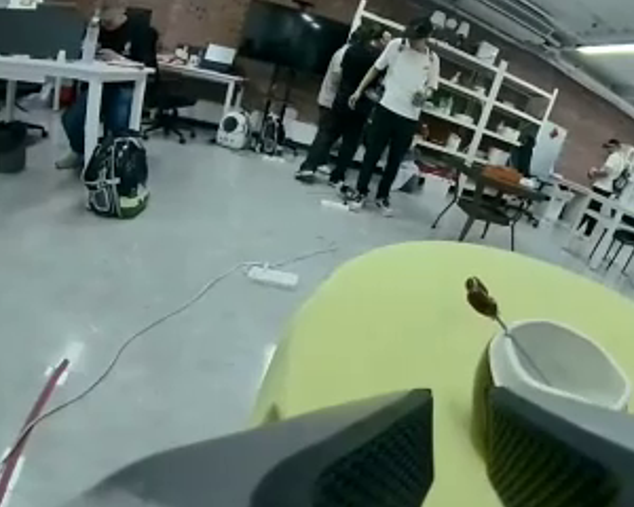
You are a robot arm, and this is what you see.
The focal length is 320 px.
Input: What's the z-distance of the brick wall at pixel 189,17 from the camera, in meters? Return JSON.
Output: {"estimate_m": 3.78}
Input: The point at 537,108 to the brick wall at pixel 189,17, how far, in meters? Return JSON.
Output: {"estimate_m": 5.01}
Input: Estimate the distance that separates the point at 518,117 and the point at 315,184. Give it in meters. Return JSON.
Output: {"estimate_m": 3.09}
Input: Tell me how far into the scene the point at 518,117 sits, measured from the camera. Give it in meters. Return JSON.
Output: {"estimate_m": 3.60}
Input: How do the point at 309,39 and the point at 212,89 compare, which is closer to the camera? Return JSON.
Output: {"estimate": "point at 309,39"}
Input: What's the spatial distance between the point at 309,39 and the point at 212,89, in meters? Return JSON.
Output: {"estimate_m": 1.42}
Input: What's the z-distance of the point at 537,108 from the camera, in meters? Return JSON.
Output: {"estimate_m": 3.53}
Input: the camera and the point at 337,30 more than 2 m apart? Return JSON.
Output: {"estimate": true}
